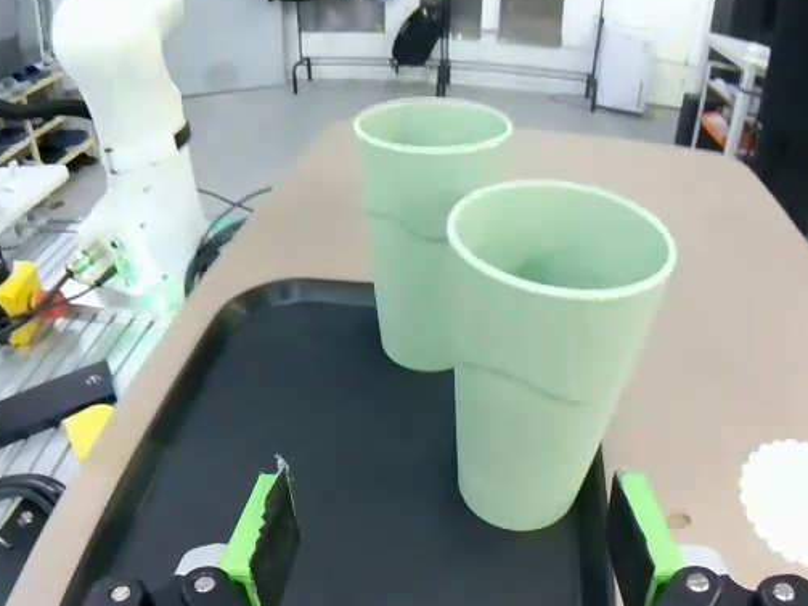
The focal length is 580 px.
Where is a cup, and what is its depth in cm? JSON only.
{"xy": [561, 270], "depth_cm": 26.1}
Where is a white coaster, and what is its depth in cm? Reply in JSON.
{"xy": [803, 502], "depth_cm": 29.7}
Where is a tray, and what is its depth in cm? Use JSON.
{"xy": [404, 584], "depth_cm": 26.2}
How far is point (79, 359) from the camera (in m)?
0.582
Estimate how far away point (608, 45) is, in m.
3.304
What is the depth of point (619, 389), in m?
0.227
